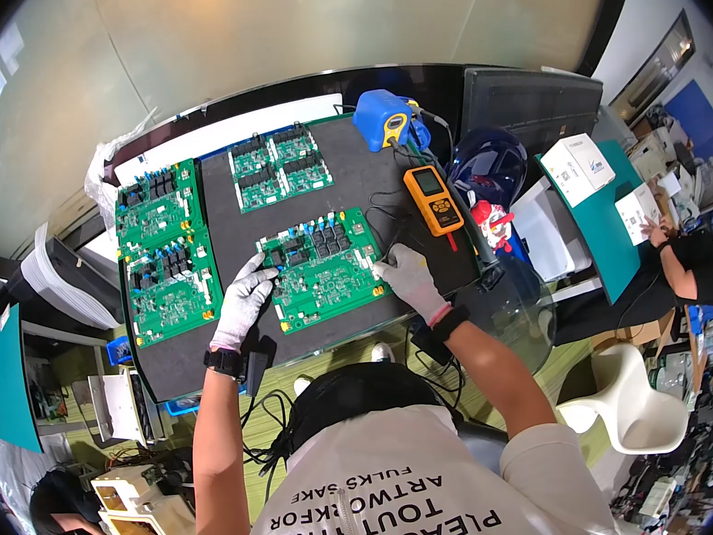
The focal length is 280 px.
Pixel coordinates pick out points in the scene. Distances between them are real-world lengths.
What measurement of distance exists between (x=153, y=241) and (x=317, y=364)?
0.967m

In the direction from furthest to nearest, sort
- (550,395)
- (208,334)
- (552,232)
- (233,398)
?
(550,395) > (552,232) > (208,334) > (233,398)

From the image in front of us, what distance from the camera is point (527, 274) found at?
1.030m

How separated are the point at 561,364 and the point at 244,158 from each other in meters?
1.777

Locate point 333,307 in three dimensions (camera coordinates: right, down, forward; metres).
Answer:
(-0.038, 0.065, 0.457)

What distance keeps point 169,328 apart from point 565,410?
6.114 feet

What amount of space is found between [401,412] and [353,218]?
1.116 feet

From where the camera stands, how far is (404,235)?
1.693 ft

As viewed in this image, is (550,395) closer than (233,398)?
No

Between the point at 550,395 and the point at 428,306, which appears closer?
the point at 428,306

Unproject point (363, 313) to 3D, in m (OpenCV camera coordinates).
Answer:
(0.012, 0.076, 0.463)

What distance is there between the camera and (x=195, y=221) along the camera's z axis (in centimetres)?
46.4

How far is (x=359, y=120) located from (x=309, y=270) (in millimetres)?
352

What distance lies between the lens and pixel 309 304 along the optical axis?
1.487ft

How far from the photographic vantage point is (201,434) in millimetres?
265

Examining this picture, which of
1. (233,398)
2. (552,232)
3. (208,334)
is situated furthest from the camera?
(552,232)

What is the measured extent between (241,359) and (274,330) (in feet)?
0.259

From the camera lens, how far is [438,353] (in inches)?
15.34

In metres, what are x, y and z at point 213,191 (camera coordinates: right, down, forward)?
(-0.294, -0.156, 0.508)

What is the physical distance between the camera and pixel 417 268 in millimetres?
393

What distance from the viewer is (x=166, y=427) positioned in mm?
845

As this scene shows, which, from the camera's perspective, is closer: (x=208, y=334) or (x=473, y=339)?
(x=473, y=339)

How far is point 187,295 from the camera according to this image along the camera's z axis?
1.416 feet
